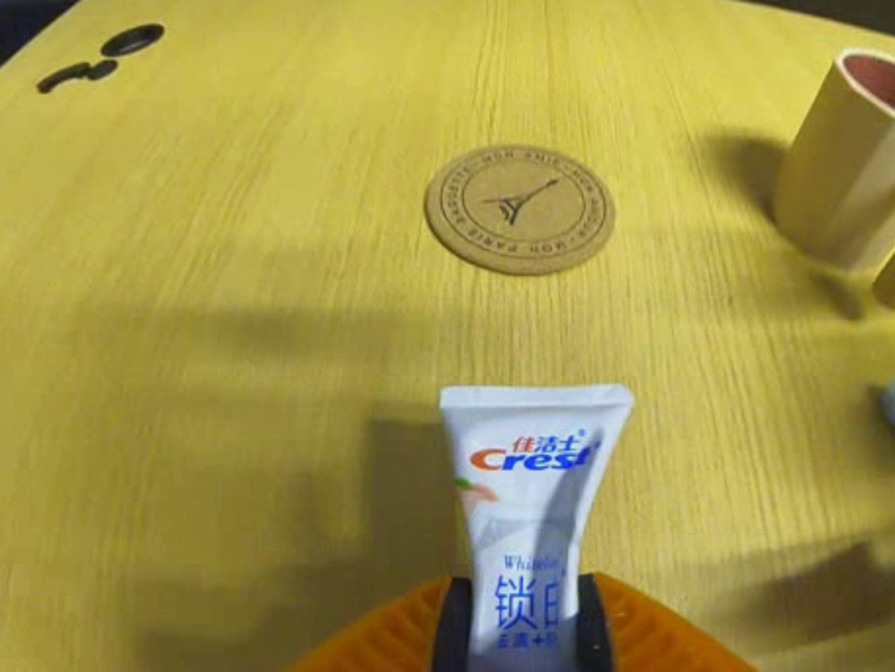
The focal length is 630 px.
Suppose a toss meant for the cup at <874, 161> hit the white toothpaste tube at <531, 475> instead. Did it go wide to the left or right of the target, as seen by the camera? Left.
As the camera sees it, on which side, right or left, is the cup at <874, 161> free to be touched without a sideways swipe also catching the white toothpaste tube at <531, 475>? Right.
